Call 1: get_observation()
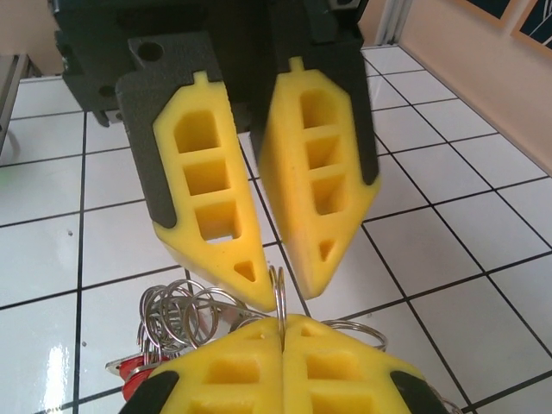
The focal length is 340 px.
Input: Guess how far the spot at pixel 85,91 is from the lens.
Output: 10.8 cm
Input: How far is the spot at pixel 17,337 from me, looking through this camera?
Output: 28.8 cm
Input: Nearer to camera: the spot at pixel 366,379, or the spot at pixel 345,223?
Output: The spot at pixel 366,379
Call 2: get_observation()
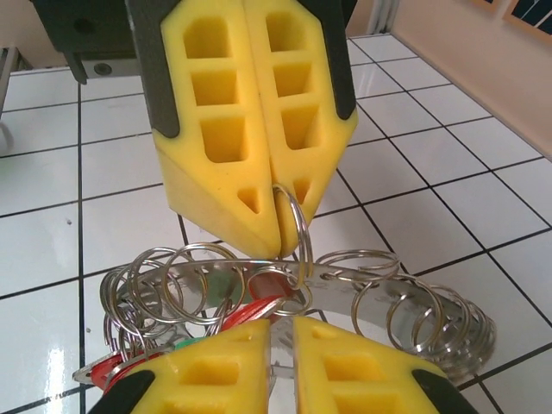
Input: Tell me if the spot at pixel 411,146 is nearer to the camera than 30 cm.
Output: Nope
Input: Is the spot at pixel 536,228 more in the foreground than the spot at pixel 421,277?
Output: Nope
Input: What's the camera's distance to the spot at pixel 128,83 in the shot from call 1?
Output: 8.3 cm
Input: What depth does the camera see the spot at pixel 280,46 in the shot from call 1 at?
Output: 9.2 cm
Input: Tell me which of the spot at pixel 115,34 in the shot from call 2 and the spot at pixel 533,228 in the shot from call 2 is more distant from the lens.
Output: The spot at pixel 533,228 in the shot from call 2
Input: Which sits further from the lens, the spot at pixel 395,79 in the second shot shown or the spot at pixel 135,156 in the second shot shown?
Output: The spot at pixel 395,79 in the second shot shown
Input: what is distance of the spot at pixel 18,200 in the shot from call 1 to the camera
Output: 38.3 cm
